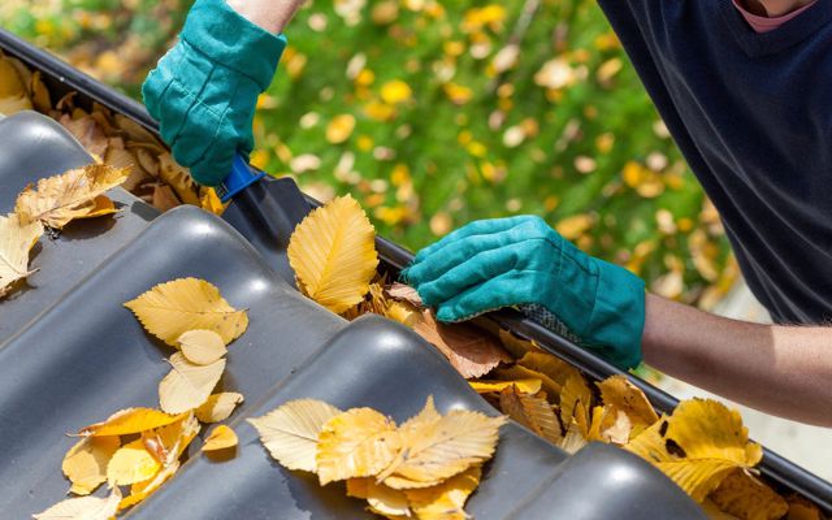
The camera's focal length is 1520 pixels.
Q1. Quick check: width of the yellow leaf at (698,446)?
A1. 0.07 meters

